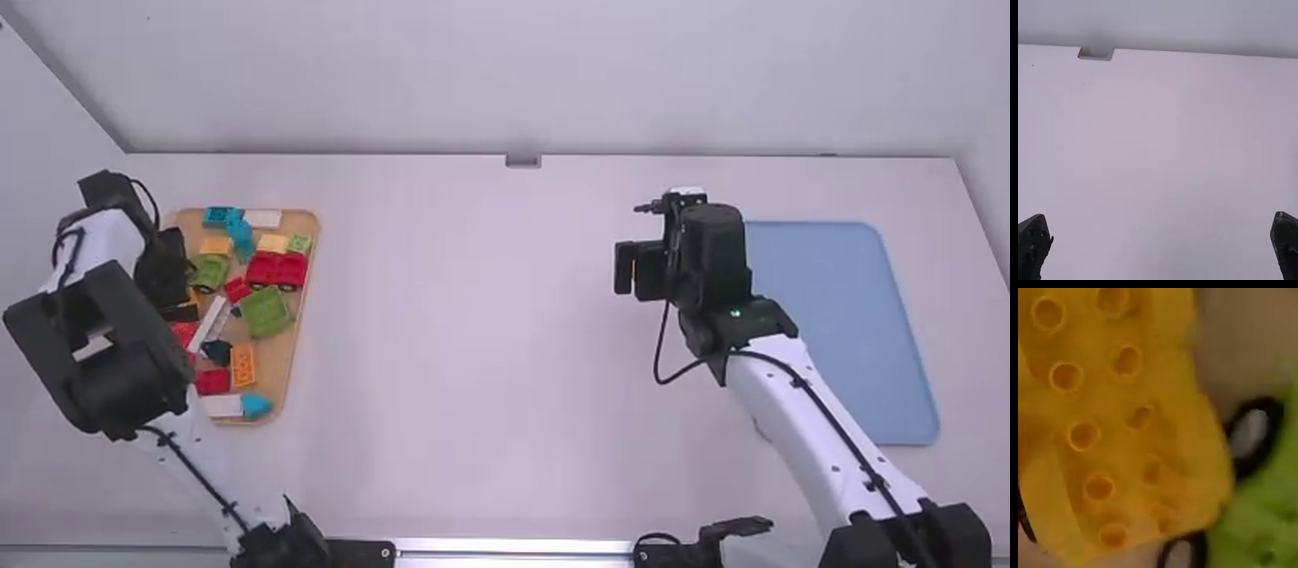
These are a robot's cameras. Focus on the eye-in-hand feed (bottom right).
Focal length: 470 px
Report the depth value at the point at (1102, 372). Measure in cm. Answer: 11.9 centimeters
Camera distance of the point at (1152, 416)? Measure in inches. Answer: 4.9 inches
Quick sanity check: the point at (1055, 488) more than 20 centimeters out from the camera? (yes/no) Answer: No
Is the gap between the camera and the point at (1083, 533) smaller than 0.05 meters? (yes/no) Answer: No
